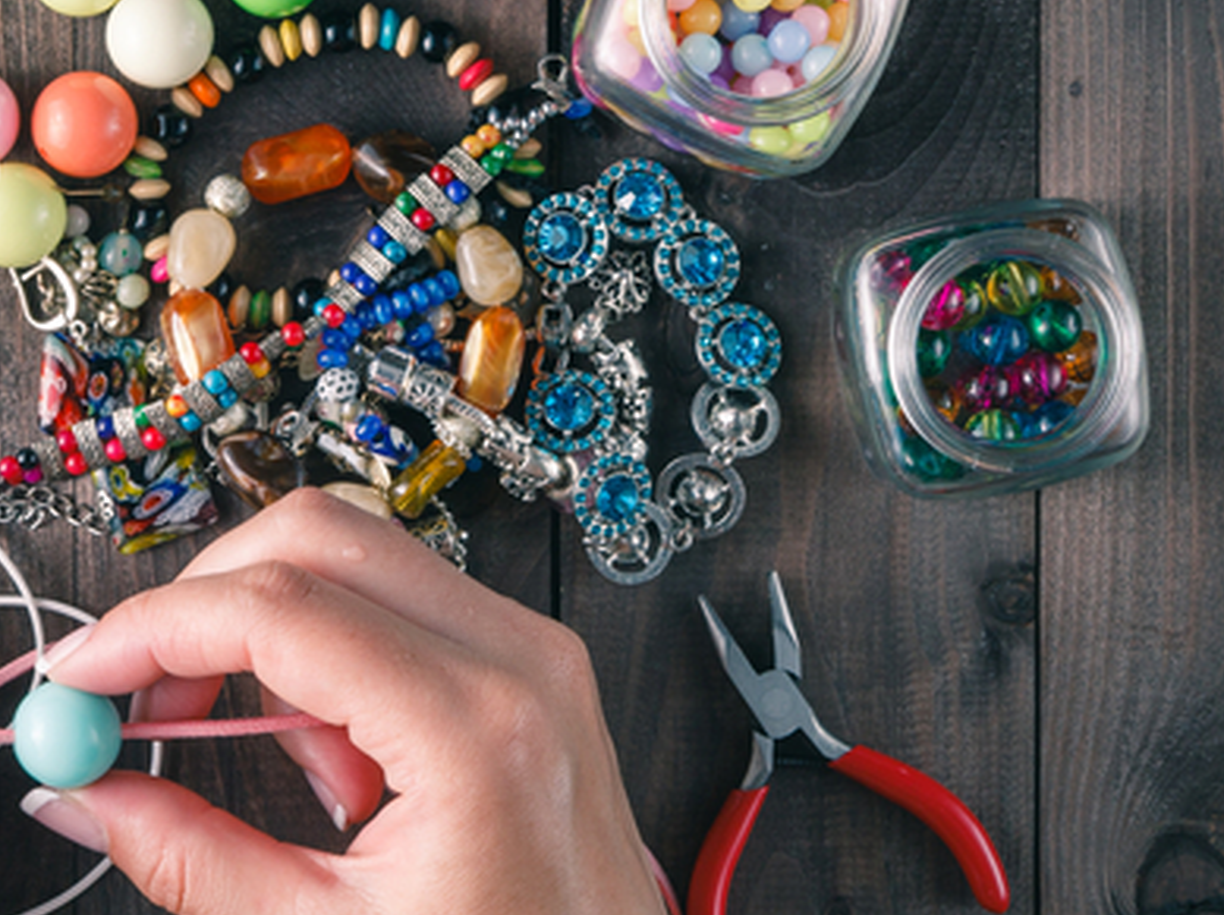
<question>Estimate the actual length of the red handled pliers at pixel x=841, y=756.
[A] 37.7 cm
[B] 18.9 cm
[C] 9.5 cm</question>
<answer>[C] 9.5 cm</answer>
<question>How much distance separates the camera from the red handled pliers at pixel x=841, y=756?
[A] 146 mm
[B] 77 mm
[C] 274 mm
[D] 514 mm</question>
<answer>[D] 514 mm</answer>
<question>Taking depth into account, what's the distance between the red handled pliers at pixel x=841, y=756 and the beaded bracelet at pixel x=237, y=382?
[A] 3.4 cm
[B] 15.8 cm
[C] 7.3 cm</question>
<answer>[B] 15.8 cm</answer>
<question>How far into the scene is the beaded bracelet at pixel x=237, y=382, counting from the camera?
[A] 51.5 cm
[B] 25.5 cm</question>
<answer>[A] 51.5 cm</answer>
